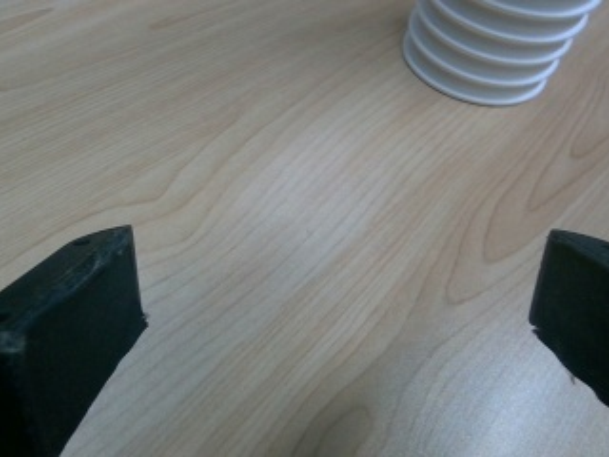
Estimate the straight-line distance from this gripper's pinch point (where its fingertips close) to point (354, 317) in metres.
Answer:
0.053

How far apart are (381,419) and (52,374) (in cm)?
11.0

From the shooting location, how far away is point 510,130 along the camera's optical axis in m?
0.222

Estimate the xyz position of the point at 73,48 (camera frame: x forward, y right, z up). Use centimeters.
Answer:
(23.1, -13.2, 10.3)

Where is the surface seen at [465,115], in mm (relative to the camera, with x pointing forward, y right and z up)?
(225, 87, 61)

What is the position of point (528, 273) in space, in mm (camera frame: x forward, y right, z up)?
(175, 94, -19)

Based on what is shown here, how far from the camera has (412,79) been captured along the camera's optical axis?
238 millimetres

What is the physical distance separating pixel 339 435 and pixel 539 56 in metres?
0.203

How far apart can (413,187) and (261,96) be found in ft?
0.308

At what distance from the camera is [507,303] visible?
167 millimetres

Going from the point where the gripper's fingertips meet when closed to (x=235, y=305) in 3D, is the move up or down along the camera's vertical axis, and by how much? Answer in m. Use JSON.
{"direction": "down", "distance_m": 0.022}

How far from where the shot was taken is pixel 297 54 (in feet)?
0.795

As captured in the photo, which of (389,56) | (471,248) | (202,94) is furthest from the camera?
(389,56)

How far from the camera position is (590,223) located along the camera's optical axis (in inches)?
7.57

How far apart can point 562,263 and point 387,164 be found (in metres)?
0.128

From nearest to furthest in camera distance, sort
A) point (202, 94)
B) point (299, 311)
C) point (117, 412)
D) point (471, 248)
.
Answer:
1. point (117, 412)
2. point (299, 311)
3. point (471, 248)
4. point (202, 94)

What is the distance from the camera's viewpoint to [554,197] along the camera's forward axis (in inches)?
7.84

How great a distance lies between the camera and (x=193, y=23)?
0.828 feet

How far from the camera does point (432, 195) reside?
0.635 ft

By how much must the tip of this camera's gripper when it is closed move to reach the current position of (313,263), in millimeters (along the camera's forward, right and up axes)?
(55, -4, -7)

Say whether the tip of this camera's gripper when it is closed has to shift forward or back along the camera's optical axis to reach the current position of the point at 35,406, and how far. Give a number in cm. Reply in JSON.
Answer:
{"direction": "back", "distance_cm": 5.5}

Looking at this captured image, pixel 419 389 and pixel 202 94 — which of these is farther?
pixel 202 94

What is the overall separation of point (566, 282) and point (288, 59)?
20.2cm

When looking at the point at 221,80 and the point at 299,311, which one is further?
the point at 221,80

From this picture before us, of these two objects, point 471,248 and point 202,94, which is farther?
point 202,94

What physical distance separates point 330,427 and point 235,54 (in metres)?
0.201

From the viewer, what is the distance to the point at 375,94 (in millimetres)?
229
